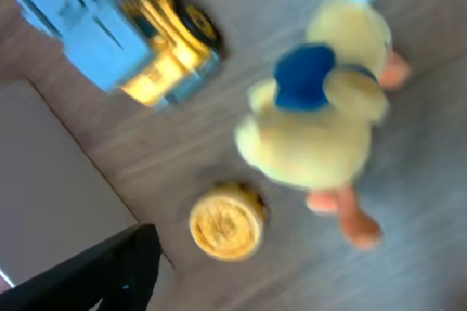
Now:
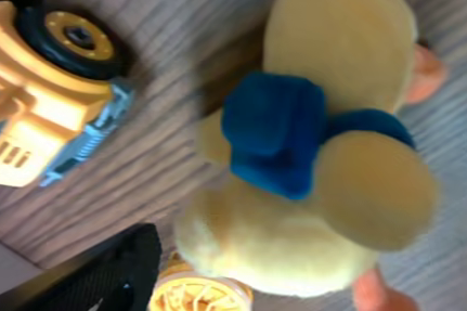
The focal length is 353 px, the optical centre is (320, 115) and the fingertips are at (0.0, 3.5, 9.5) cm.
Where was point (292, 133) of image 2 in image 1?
[312, 71]
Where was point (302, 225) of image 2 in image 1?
[311, 133]
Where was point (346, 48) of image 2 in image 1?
[349, 33]
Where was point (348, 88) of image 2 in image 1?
[348, 52]
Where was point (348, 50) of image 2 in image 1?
[348, 36]
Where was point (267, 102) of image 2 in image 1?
[300, 56]
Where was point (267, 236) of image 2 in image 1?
[290, 135]
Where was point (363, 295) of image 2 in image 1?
[342, 206]
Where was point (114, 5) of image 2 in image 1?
[216, 9]
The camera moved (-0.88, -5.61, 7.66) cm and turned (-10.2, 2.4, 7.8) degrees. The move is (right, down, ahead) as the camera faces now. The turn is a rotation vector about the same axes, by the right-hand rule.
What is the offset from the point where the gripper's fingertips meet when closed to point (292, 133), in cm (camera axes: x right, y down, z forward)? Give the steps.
Same point in image 1: (312, 71)
Lens distortion: small
Corrected for the turn = (312, 71) rotated by (10.2, -2.4, -7.8) degrees = (286, 8)
Disparity in y = 8 − 133 = -125 px
Pixels from centre = 8 − 115 = -107 px
Depth = (focal length × move down − pixels from centre × move ahead) / disparity = (353 × (-5.61) − (-107) × 7.66) / (-125) = (-1980.33 − (-819.62)) / (-125) = -1160.71 / (-125) = 9.3 cm
Right of the camera = (x − centre x) × depth / focal length = (292 − 320) × 9.3 / 353 = -0.7 cm
Down from the camera = (y − centre y) × depth / focal length = (133 − 115) × 9.3 / 353 = 0.5 cm
From the fingertips = (right, down, depth) − fingertips = (-0.7, 0.5, 9.3) − (0.0, 3.5, 9.5) = (-0.7, -3.0, -0.2) cm
Would closing now pinch that exact spot? no
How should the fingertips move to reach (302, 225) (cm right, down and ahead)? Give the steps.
Same point in image 1: (311, 133)
Lens distortion: small
Corrected for the turn = (311, 133) rotated by (10.2, -2.4, -7.8) degrees = (294, 72)
Disparity in y = 72 − 225 = -153 px
Pixels from centre = 72 − 115 = -43 px
Depth = (focal length × move down − pixels from centre × move ahead) / disparity = (353 × (-5.61) − (-43) × 7.66) / (-153) = (-1980.33 − (-329.38)) / (-153) = -1650.95 / (-153) = 10.8 cm
Right of the camera = (x − centre x) × depth / focal length = (302 − 320) × 10.8 / 353 = -0.6 cm
Down from the camera = (y − centre y) × depth / focal length = (225 − 115) × 10.8 / 353 = 3.4 cm
From the fingertips = (right, down, depth) − fingertips = (-0.6, 3.4, 10.8) − (0.0, 3.5, 9.5) = (-0.6, -0.1, 1.3) cm
Would closing now pinch that exact spot? maybe
